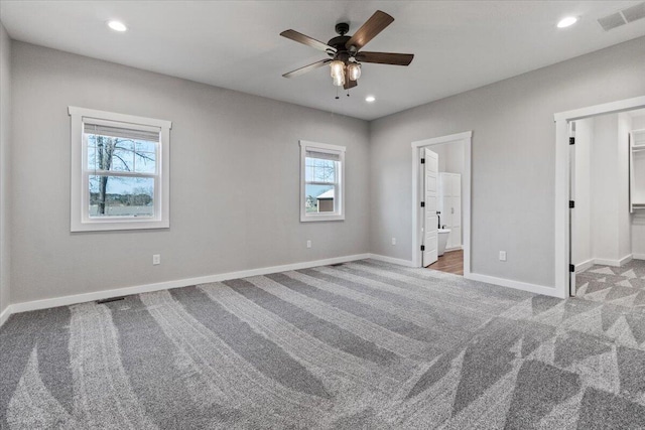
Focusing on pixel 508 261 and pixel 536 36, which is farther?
pixel 508 261

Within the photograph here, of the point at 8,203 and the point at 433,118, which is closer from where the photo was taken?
the point at 8,203

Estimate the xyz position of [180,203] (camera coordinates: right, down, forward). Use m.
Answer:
(-1.92, -0.15, 4.13)

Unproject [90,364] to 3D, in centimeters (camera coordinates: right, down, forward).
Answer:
(-164, 105, 215)

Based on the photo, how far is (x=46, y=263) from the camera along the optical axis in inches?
130

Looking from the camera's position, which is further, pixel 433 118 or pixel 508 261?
pixel 433 118

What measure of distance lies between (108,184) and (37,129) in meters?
0.83

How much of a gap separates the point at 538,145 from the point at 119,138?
520cm

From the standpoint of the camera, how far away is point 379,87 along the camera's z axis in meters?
4.39

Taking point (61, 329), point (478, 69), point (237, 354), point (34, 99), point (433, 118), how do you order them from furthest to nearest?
point (433, 118), point (478, 69), point (34, 99), point (61, 329), point (237, 354)

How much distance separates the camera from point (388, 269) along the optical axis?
521cm

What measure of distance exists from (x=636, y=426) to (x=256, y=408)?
1964 millimetres

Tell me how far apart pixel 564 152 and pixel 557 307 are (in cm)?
178

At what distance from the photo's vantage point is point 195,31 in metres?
2.98

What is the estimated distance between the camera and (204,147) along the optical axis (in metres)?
4.30

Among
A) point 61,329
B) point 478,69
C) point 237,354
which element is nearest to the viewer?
point 237,354

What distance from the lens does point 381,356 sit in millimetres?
2248

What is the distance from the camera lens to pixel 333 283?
4.31 metres

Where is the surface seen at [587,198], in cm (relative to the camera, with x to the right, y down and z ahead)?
(463, -28, 534)

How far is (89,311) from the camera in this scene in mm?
3188

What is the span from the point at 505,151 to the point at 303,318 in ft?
11.3

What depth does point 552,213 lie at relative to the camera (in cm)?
370

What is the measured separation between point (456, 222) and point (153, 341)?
7245mm
